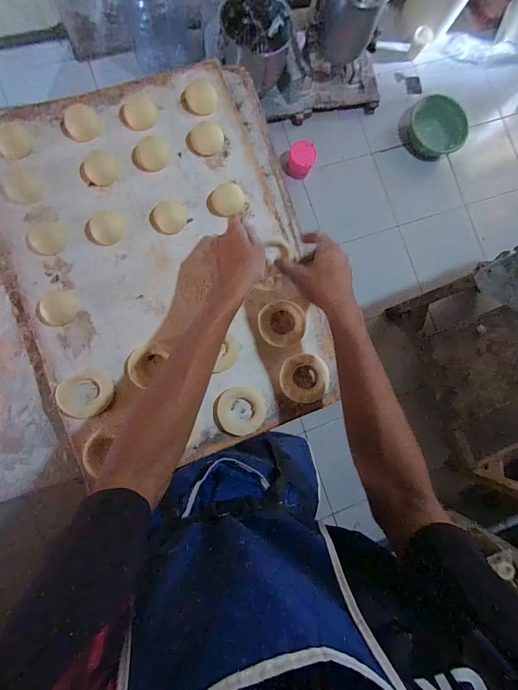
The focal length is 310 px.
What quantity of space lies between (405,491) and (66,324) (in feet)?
1.65

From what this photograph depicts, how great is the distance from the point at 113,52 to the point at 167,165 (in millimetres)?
1561

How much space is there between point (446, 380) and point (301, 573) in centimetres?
125.0

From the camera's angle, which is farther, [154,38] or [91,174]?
[154,38]

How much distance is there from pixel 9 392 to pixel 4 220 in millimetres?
267

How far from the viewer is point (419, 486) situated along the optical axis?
339 mm

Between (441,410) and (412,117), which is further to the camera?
(412,117)

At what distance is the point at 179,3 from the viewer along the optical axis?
4.490 ft

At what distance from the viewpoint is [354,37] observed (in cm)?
132.3

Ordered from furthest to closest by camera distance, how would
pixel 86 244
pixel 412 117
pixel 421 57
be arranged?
pixel 421 57
pixel 412 117
pixel 86 244

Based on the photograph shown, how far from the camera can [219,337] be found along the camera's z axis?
1.229ft

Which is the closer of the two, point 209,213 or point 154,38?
point 209,213

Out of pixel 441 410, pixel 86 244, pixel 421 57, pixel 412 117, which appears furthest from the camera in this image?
pixel 421 57

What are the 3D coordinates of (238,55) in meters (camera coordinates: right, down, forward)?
(-0.084, -1.189, 1.276)

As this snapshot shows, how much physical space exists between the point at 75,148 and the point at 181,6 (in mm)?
1499

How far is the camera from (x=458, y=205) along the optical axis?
1643 millimetres

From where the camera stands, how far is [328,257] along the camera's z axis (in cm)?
39.4

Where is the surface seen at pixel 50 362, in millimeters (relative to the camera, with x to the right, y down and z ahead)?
(-310, 26, 462)

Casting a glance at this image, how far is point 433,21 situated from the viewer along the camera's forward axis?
1691mm

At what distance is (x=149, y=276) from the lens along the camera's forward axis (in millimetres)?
486

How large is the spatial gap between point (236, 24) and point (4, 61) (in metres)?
1.09

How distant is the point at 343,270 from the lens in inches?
15.66

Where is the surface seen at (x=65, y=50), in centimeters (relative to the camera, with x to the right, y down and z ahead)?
(-90.3, -137.8, 145.4)
